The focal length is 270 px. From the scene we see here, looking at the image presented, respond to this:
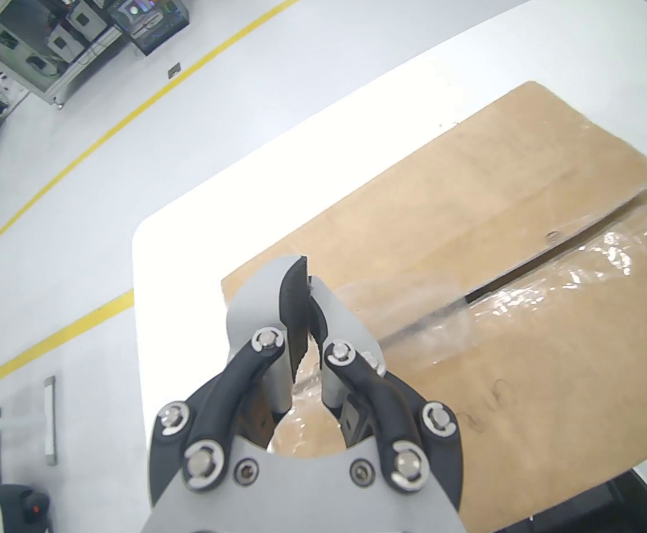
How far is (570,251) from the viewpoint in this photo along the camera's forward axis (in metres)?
0.176

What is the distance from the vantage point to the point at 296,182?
466 mm

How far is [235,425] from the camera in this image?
68 mm

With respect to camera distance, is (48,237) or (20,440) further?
(48,237)

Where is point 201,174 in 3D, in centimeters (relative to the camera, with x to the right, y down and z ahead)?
(-66.3, -50.2, 145.8)

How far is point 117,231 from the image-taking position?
1561 millimetres

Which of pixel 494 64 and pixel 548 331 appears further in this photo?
pixel 494 64

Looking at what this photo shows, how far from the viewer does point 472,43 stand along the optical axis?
437mm

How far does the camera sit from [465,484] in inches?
5.99

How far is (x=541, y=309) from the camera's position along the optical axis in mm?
167

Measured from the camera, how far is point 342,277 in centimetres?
21.9

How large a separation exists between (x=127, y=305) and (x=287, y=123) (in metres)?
1.257

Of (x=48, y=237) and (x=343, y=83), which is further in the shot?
(x=48, y=237)

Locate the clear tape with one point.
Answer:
(408, 312)

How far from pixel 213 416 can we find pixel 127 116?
263.2 centimetres

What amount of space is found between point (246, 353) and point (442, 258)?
16.1cm

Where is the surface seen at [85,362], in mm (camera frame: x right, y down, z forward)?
(-1296, 518, 1328)

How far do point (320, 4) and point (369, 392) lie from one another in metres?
2.179
